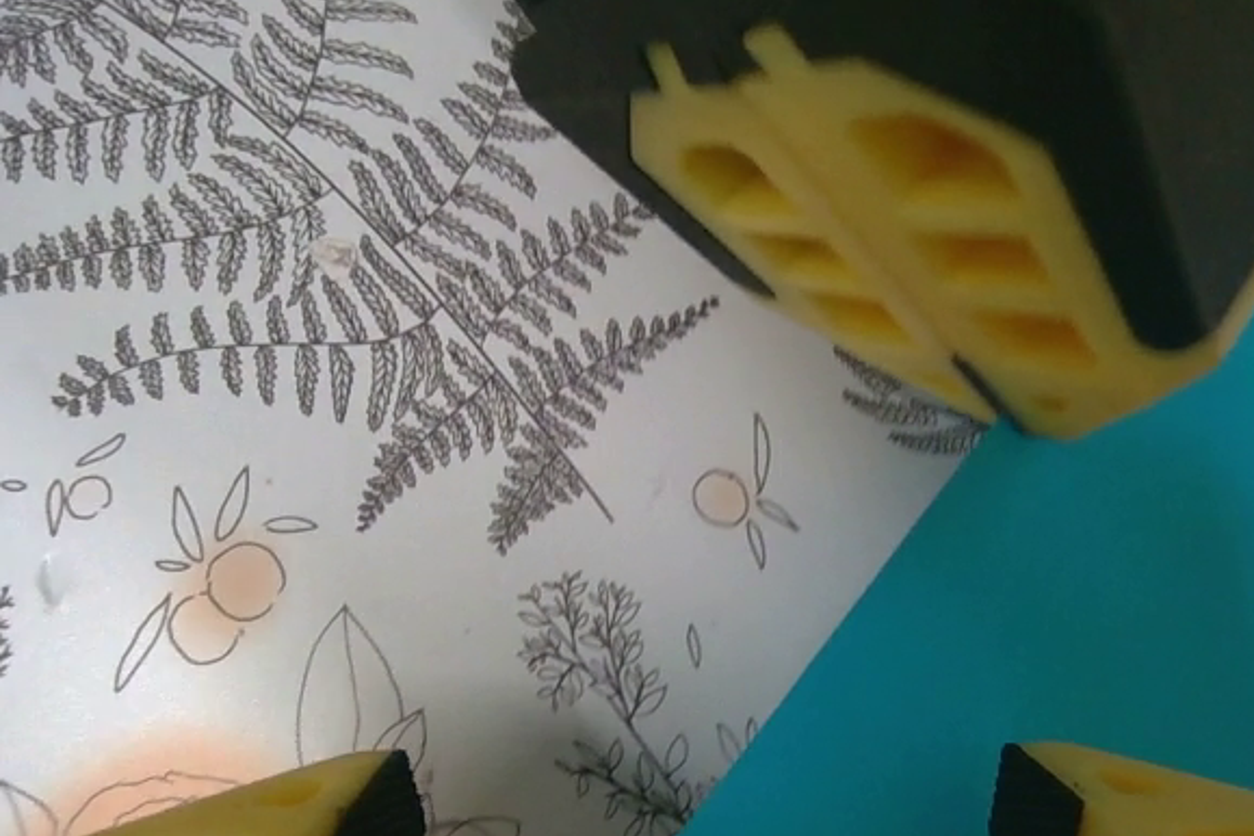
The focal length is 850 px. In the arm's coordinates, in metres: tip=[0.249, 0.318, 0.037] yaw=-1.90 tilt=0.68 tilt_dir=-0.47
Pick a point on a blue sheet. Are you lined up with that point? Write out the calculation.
Blue sheet: at (1157, 590)
Where the gripper would land if lowered vertically: (689, 764)
Error right in the image ≈ 0.071 m
Error up in the image ≈ 0.022 m
Image right, in the arm's axes = (cos(yaw), sin(yaw)) = (cos(-1.90), sin(-1.90)) = (-0.323, -0.946)
Image up, in the arm's axes = (-sin(yaw), cos(yaw)) = (0.946, -0.323)
Move = error right × image right + error up × image up = 0.071 × (-0.323, -0.946) + 0.022 × (0.946, -0.323) = (-0.002, -0.074) m
Goal = tip + move = (0.249, 0.318) + (-0.002, -0.074) = (0.247, 0.244) m
Distance to move = √((-0.002)² + (-0.074)²) = 0.074 m
Lined up (within 0.02 m)? 0.074 ≥ 0.02, so no
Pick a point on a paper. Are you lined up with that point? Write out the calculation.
Paper: at (397, 445)
Where the gripper would land if lowered vertically: (689, 764)
Error right in the image ≈ -0.041 m
Error up in the image ≈ 0.044 m
Image right, in the arm's axes = (cos(yaw), sin(yaw)) = (cos(-1.90), sin(-1.90)) = (-0.323, -0.946)
Image up, in the arm's axes = (-sin(yaw), cos(yaw)) = (0.946, -0.323)
Move = error right × image right + error up × image up = -0.041 × (-0.323, -0.946) + 0.044 × (0.946, -0.323) = (0.055, 0.025) m
Goal = tip + move = (0.249, 0.318) + (0.055, 0.025) = (0.304, 0.343) m
Distance to move = √(0.055² + 0.025²) = 0.060 m
Lined up (within 0.02 m)? 0.060 ≥ 0.02, so no
